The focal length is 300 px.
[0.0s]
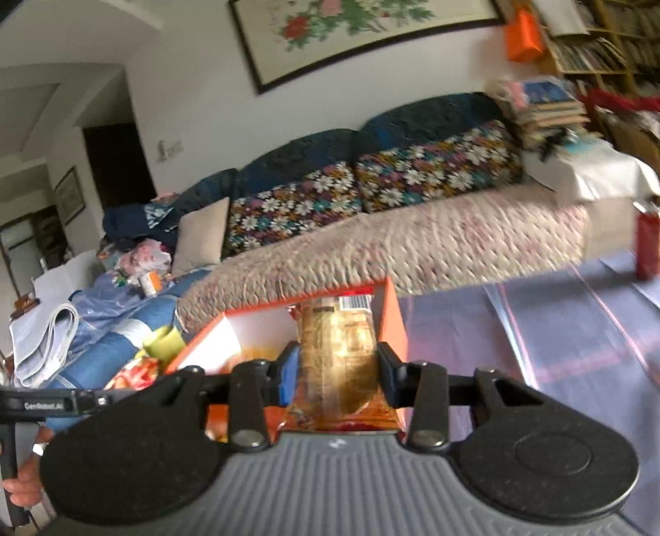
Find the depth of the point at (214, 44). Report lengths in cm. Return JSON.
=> {"answer_cm": 165.7}
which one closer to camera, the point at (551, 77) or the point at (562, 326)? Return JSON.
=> {"answer": "point at (562, 326)"}
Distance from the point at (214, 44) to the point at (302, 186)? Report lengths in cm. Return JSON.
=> {"answer_cm": 145.8}
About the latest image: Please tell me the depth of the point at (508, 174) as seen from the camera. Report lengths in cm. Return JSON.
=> {"answer_cm": 112.4}
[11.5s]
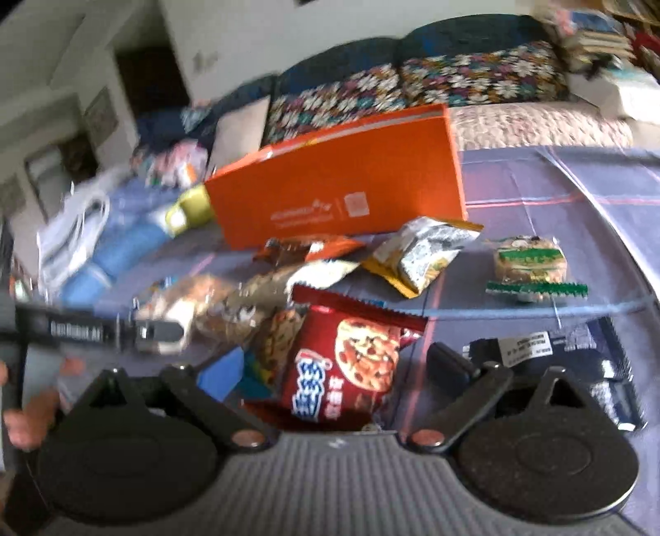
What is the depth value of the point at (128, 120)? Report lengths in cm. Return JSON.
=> {"answer_cm": 251.1}
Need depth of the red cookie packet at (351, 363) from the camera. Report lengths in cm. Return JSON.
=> {"answer_cm": 12.9}
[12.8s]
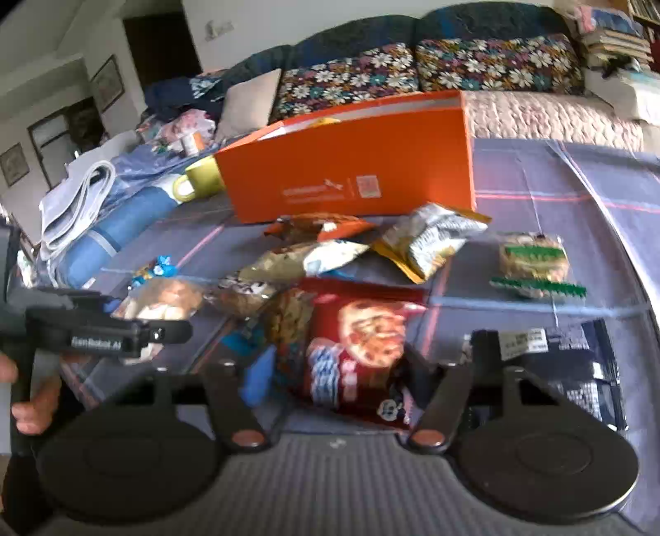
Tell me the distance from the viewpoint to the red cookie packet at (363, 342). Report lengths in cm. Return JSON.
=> {"answer_cm": 12.7}
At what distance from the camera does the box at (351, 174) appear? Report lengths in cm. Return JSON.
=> {"answer_cm": 29.1}
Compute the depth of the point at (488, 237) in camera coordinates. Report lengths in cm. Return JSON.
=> {"answer_cm": 24.1}
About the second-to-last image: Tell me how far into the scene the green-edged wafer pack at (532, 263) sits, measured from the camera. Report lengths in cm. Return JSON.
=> {"answer_cm": 16.7}
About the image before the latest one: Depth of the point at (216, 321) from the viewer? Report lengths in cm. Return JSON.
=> {"answer_cm": 21.4}
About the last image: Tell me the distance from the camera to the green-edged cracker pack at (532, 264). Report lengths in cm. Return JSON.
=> {"answer_cm": 17.2}
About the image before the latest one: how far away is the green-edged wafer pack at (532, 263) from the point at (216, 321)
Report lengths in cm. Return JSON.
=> {"answer_cm": 22.2}
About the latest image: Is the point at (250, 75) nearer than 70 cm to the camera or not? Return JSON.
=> {"answer": false}
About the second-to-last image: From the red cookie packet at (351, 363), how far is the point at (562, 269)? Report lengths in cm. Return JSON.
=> {"answer_cm": 14.2}
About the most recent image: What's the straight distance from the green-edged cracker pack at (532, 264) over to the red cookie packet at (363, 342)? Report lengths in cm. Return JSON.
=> {"answer_cm": 12.8}
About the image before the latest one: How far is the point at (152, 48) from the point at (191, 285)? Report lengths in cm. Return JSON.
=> {"answer_cm": 399.3}
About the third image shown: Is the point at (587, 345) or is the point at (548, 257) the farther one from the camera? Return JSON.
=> {"answer": "point at (548, 257)"}
